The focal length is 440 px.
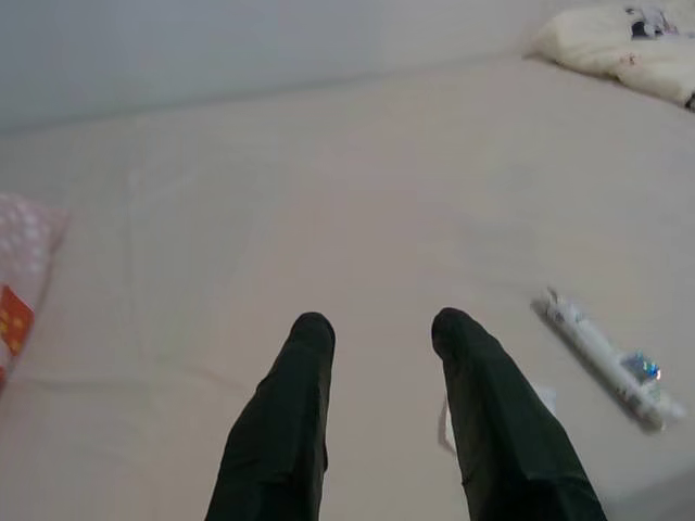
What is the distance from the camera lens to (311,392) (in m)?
0.07

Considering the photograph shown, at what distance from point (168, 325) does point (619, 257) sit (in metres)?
0.48

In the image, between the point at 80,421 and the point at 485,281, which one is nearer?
the point at 80,421

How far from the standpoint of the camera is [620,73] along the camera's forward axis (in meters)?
0.85

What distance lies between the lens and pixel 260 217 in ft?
1.86

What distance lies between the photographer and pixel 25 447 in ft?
1.15

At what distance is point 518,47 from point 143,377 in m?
1.03

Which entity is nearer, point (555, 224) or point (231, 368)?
point (231, 368)

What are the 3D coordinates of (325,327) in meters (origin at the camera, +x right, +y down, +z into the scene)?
(-0.006, 0.015, 0.096)

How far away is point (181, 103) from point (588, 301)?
2.625 feet

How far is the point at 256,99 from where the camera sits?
87.8 cm

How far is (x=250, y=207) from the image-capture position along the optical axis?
585 mm

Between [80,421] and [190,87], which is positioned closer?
[80,421]

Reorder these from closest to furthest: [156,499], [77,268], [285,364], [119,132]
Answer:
[285,364] → [156,499] → [77,268] → [119,132]

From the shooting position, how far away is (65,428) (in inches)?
14.22

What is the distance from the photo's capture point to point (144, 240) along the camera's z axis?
54.8cm

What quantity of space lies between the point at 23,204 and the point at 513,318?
22.55 inches

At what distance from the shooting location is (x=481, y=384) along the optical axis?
0.250 ft

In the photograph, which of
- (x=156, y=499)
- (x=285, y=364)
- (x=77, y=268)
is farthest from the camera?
(x=77, y=268)

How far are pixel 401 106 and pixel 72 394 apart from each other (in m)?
0.68

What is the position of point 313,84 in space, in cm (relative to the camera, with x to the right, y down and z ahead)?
(-8.0, -36.2, 92.0)

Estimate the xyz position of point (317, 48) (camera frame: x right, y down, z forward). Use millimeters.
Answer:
(-69, -420, 884)

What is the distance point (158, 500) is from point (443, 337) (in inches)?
12.10
